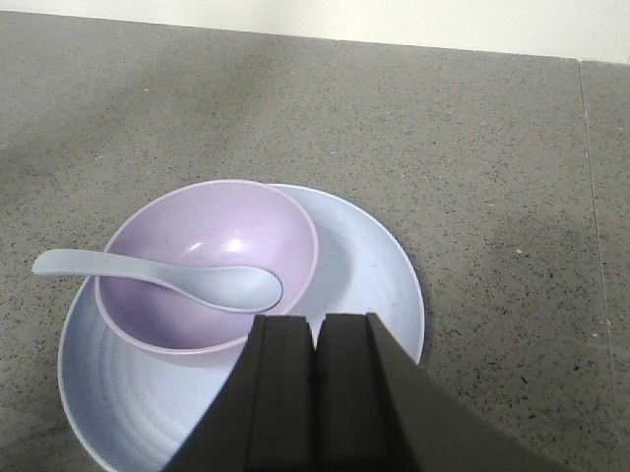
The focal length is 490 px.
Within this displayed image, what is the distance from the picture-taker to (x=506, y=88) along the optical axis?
51.1 cm

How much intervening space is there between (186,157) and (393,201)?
7.85 inches

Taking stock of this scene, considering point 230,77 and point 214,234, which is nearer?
point 214,234

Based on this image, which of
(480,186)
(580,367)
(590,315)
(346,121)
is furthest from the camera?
(346,121)

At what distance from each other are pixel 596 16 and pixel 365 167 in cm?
30.2

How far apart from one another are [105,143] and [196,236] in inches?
7.73

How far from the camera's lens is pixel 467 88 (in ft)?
1.693

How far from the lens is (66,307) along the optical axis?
351mm

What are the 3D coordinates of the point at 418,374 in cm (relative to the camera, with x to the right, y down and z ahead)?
(1.9, 2.8, 8.8)

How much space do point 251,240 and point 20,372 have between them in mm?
171

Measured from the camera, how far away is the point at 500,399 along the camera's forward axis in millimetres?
290

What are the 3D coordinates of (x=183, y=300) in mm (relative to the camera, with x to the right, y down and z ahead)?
(-90, 55, 335)

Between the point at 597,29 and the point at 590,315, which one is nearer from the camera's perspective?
the point at 590,315

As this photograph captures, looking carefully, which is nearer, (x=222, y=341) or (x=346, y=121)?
(x=222, y=341)

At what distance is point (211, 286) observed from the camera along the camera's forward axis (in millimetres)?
332

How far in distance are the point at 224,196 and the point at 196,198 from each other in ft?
0.066

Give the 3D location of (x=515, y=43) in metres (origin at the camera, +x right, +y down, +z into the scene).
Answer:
(0.224, -0.199, 0.552)

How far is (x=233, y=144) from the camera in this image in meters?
0.472

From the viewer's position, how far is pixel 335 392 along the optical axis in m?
0.088

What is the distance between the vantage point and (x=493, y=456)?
66 mm

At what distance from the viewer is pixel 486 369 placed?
303 millimetres

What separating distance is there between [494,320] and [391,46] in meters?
0.380

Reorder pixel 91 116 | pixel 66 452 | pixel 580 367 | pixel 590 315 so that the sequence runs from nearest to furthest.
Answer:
pixel 66 452 → pixel 580 367 → pixel 590 315 → pixel 91 116
